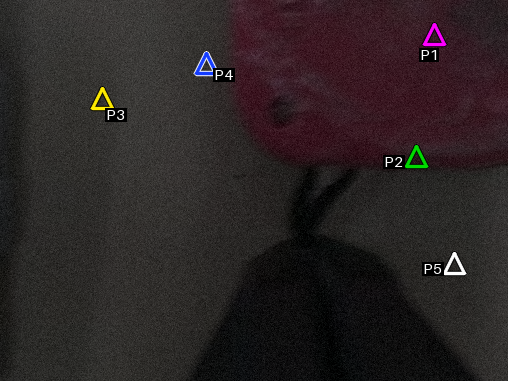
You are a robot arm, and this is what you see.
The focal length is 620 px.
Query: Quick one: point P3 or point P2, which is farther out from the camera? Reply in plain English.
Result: Of point P2 and point P3, the one with the larger depth is point P3.
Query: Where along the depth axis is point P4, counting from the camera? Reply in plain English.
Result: Point P4 sits 10.1 cm from the camera.
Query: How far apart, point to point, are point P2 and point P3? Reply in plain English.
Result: The actual distance between point P2 and point P3 is close to 5.3 cm.
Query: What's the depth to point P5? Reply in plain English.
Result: Point P5 lies at roughly 9.7 cm from the camera.
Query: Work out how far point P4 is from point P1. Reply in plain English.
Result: The distance separating point P4 and point P1 is roughly 3.7 cm.
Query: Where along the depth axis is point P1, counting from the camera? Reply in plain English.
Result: Point P1 has a depth from the camera of 8.0 cm.
